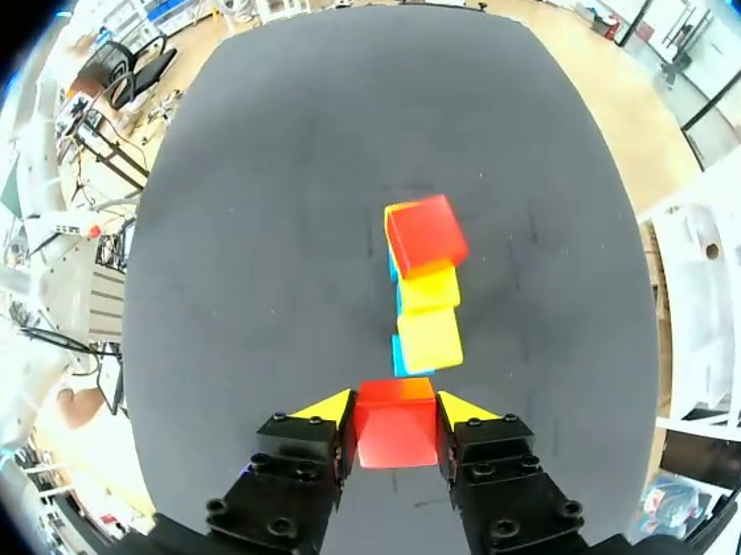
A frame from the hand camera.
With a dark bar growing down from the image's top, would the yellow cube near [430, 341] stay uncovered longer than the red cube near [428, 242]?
Yes
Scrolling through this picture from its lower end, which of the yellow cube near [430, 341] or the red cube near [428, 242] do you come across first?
The yellow cube
